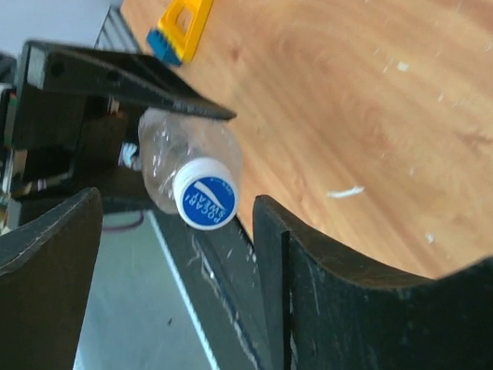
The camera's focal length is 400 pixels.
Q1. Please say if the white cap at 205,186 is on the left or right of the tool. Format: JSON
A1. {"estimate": "right"}

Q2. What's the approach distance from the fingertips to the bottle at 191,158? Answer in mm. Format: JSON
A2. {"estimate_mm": 47}

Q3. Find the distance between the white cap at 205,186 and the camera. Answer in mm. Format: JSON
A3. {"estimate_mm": 182}

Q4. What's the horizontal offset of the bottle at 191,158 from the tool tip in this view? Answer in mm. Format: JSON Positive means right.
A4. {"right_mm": 6}

